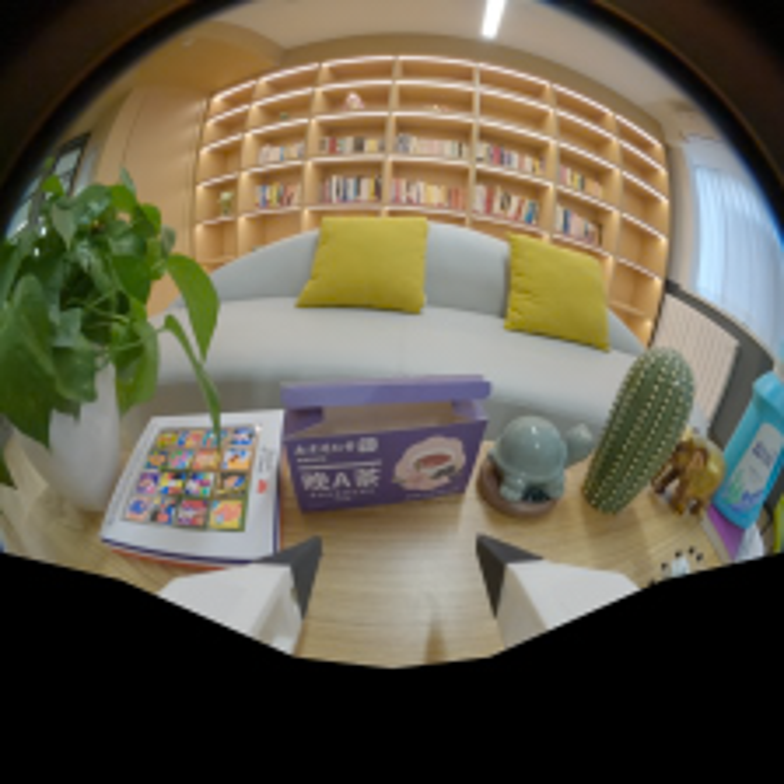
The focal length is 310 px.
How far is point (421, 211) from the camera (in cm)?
188.8
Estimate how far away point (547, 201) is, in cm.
162.3
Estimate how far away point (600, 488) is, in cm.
24.9
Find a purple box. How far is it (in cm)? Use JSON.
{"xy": [365, 442], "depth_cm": 22.4}
